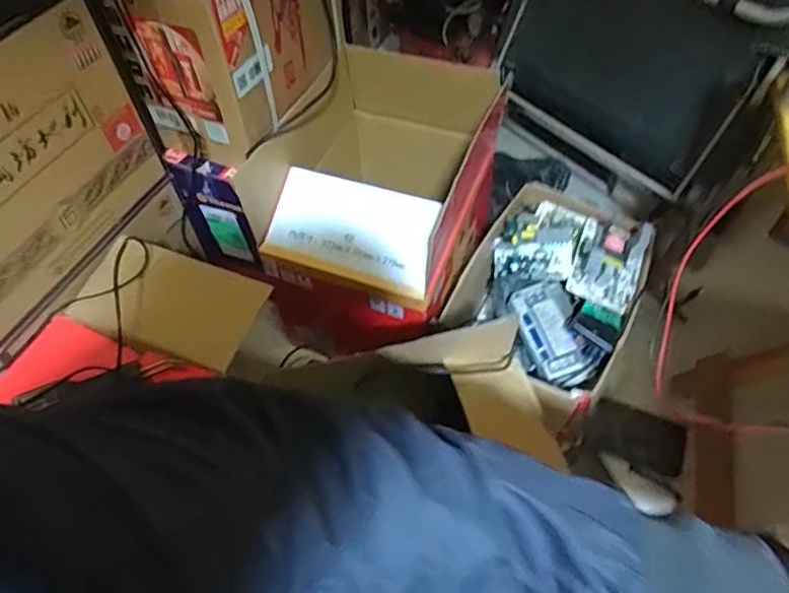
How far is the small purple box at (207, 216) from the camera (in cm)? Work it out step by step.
Edges: (167, 149), (260, 268)
True size ≈ 27.6 cm
Size in pixels = sqrt((260 - 167)^2 + (268 - 149)^2) = 151 px
Focal length ≈ 560 px
Depth = focal length * true size / size in pixels = 560 * 27.6 / 151 = 102.4 cm
